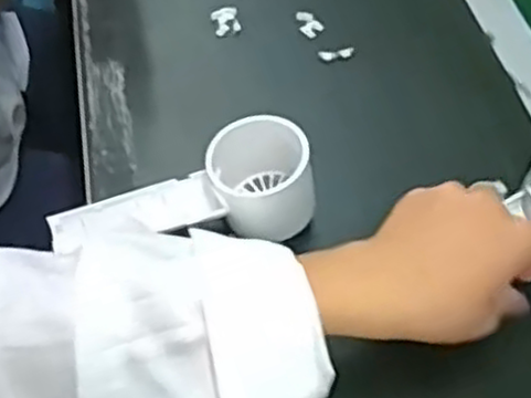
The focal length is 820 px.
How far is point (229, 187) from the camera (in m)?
0.456
